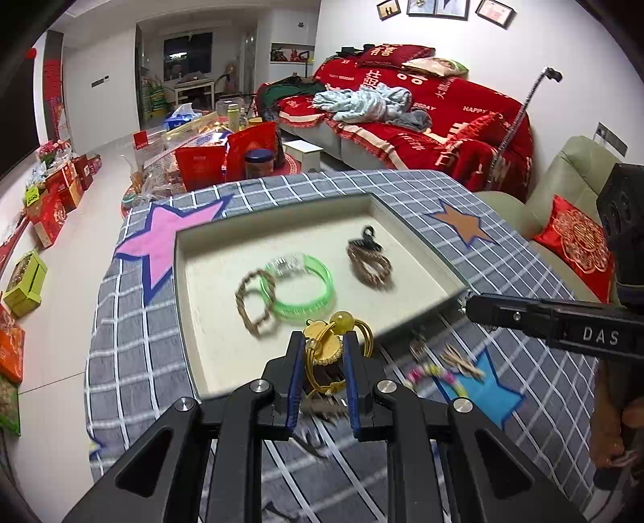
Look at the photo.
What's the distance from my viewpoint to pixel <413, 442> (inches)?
2.1 inches.
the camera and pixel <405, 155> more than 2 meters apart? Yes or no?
No.
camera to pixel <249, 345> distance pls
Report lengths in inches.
8.4 inches.
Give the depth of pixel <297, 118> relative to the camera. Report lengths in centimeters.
181.7 centimeters.
